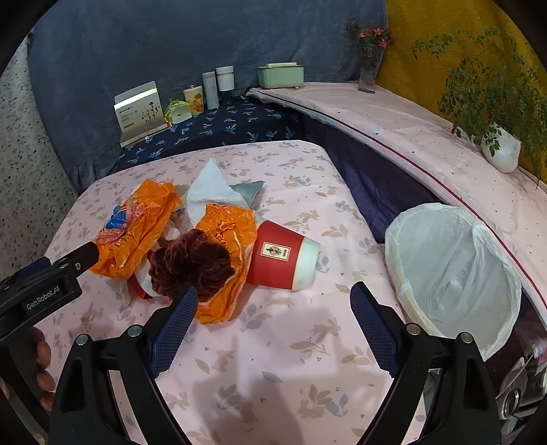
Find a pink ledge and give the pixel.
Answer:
[410, 137]

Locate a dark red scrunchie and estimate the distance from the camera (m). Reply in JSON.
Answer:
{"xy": [191, 264], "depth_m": 0.187}

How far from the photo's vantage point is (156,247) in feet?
0.67

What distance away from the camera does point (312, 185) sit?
0.33m

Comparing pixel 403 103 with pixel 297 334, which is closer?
pixel 297 334

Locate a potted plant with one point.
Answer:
(499, 147)

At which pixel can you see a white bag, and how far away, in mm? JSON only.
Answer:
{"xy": [455, 270], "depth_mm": 290}

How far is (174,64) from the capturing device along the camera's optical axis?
63.6cm

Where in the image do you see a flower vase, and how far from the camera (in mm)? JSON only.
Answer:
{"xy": [369, 68], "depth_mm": 777}

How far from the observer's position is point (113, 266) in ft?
0.54

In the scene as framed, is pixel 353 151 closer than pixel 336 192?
No

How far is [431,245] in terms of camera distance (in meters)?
0.32

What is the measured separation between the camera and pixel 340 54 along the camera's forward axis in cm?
82.5

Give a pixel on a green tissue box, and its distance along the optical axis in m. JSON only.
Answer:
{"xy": [280, 75], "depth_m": 0.733}

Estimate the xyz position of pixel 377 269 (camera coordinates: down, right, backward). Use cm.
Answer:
(4.5, 11.7, -22.0)

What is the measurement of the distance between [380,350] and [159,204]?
0.832 feet

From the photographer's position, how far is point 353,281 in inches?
8.49

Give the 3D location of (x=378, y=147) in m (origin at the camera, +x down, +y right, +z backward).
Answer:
(-0.185, 0.230, -0.407)

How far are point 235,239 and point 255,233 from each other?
21 millimetres

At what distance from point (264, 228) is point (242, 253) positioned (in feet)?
0.14

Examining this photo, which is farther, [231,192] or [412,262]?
[412,262]

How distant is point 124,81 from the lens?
0.57 metres

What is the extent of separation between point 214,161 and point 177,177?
15.7 centimetres
